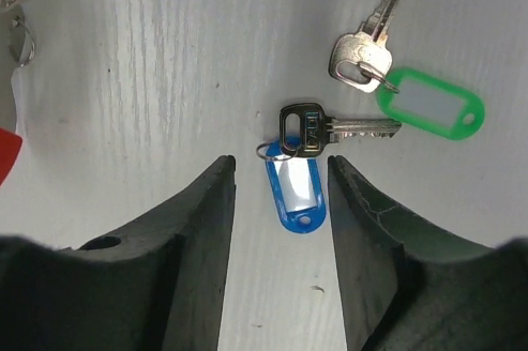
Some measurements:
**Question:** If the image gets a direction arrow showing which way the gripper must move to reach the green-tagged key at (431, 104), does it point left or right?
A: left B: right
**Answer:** B

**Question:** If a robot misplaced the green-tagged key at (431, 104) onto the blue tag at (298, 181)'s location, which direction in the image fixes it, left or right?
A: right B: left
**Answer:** A

